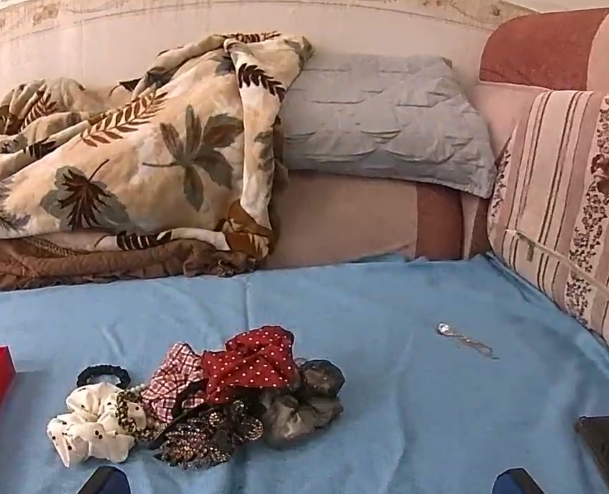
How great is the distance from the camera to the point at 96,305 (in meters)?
0.565

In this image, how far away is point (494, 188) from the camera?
0.719m

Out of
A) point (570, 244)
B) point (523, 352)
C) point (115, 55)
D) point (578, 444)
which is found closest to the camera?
point (578, 444)

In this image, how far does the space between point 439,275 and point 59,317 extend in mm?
577

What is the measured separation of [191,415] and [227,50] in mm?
680

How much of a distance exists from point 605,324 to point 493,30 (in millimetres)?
807

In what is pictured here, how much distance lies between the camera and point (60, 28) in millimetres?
812

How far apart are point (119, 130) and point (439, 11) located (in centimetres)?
76.1

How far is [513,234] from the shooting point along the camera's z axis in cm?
65.6

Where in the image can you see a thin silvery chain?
(465,341)

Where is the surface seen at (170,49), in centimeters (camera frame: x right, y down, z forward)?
(-28.6, -44.9, 86.5)

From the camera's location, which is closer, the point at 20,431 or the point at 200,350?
the point at 20,431

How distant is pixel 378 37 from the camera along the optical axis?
0.914 meters

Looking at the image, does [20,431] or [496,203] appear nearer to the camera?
[20,431]

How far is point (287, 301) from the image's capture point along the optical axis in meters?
0.586

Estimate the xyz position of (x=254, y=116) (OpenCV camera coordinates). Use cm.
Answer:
(-7.3, -19.4, 62.2)

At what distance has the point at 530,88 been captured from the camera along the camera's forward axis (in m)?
0.735

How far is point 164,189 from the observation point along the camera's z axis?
2.052 ft
